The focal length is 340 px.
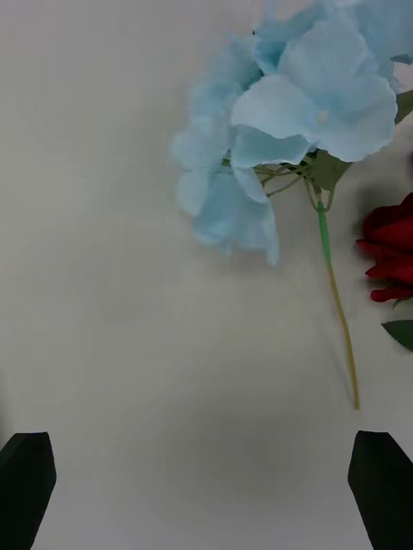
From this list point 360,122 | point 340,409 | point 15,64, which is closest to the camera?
point 360,122

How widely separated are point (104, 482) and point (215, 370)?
12.1 cm

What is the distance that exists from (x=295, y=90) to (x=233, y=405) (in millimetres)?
224

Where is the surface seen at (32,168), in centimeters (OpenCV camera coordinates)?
(-11.9, -7.4, 23.2)

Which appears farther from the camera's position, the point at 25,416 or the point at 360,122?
the point at 25,416

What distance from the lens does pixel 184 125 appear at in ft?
0.808

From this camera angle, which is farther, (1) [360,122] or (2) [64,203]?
(2) [64,203]

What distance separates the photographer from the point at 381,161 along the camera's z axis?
0.275 meters

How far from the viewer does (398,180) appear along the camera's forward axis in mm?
279

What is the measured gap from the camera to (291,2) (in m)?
0.253

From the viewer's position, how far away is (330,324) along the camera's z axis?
0.912 ft

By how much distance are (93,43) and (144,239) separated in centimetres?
14.0

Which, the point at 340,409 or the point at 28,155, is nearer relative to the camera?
the point at 28,155

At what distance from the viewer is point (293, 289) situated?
0.270 m

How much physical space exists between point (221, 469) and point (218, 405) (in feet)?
0.181

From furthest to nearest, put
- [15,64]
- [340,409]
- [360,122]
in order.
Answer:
[340,409] > [15,64] > [360,122]

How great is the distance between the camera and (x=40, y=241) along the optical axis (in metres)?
0.236

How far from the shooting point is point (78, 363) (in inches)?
9.73

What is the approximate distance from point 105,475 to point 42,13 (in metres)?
0.335

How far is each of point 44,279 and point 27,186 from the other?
0.066 m

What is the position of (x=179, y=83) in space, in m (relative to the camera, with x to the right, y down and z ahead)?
(-0.018, -0.140, 0.244)

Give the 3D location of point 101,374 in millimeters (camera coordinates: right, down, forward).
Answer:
(-77, 74, 250)

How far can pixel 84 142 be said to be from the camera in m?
0.236
